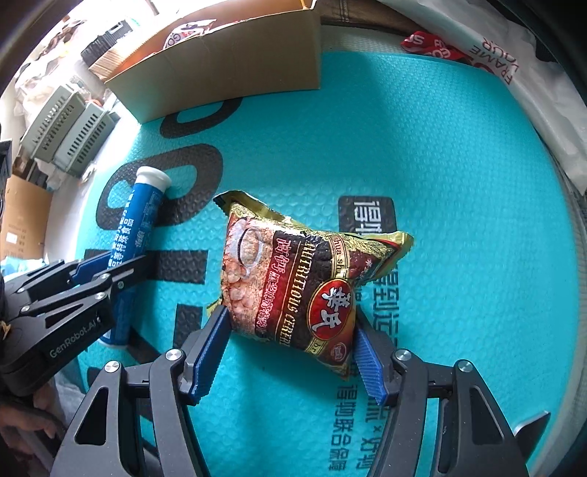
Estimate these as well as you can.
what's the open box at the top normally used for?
it's used for storing or carrying things.
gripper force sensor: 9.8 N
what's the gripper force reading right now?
the gripper force sensor reads 9.8 N.
the spot at [150, 84] further from lens than the spot at [290, 251]
True or false?
True
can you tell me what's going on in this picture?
a black gripper is reaching toward a shiny snack packet on a printed teal surface, with a blue tube with a white cap held in another gripper on the left and an open cardboard box at the back.
Find the distance between the spot at [251, 327] and the camera. Report lengths in millimetres.
99 millimetres
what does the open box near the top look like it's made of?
brown cardboard
How far off is the teal mat located at [440, 184] from whoever took this picture? Report lengths in millimetres.
133 millimetres
what is distance of the spot at [219, 350] to the camera
Report lengths in millimetres.
89 millimetres
